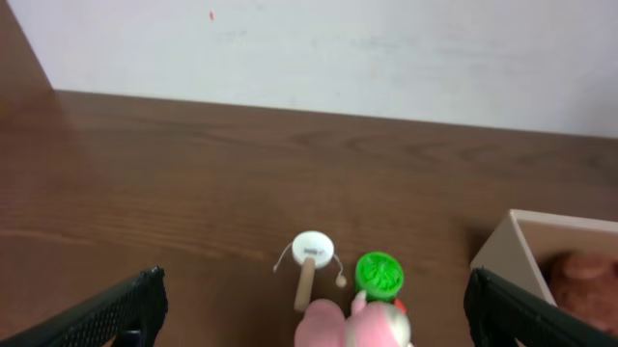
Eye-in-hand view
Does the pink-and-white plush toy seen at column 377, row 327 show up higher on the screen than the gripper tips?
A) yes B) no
B)
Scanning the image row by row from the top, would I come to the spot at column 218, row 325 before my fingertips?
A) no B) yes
A)
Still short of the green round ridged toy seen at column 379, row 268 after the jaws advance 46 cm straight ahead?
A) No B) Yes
A)
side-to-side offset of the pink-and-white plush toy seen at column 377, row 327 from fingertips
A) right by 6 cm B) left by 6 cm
A)
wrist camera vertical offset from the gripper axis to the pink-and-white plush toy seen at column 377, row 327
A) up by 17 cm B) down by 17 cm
B)
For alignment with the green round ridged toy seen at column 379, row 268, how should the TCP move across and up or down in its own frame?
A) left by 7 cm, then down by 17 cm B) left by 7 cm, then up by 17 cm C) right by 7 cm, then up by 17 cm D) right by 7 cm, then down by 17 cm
D)
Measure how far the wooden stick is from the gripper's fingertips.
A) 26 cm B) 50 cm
A)
